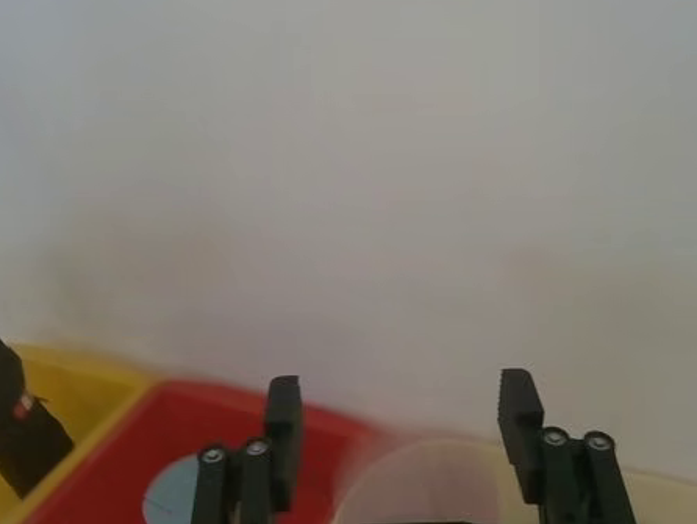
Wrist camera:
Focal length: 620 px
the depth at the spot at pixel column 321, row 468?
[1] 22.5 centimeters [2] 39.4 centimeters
[2]

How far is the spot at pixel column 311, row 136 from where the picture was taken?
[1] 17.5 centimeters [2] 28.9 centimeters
[2]

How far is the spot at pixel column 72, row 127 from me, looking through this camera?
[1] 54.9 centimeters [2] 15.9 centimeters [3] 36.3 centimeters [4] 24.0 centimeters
[3]

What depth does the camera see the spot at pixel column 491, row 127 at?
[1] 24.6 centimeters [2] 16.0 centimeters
[1]

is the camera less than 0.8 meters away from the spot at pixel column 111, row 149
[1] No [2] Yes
[2]

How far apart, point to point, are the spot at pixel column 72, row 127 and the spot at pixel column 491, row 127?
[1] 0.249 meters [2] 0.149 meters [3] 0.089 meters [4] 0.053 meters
[1]

